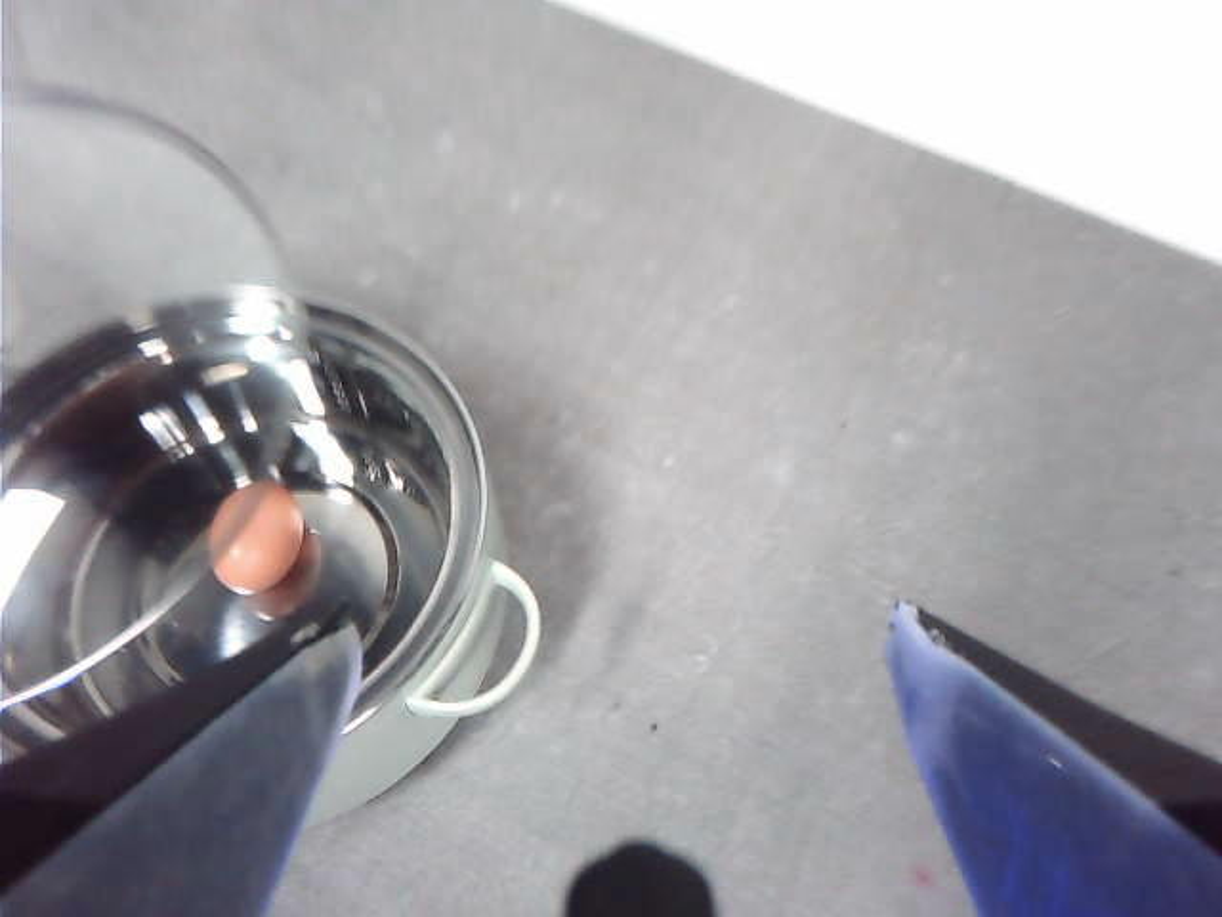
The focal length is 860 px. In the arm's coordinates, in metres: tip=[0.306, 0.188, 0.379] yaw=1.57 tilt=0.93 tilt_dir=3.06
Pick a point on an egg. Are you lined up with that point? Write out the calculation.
Egg: pixel (258, 537)
Spot straight below the gripper: (541, 877)
Offset right in the image ≈ -0.148 m
Offset up in the image ≈ 0.138 m
Image right, in the arm's axes = (cos(yaw), sin(yaw)) = (cos(1.57), sin(1.57)) = (0.001, 1.000)
Image up, in the arm's axes = (-sin(yaw), cos(yaw)) = (-1.000, 0.001)
Move = offset right · image right + offset up · image up = -0.148 · (0.001, 1.000) + 0.138 · (-1.000, 0.001) = (-0.138, -0.148) m
Target = tip + move = (0.306, 0.188) + (-0.138, -0.148) = (0.168, 0.040) m
Length of the move = √((-0.138)² + (-0.148)²) = 0.202 m
Lined up (within 0.02 m)? 0.202 ≥ 0.02, so no
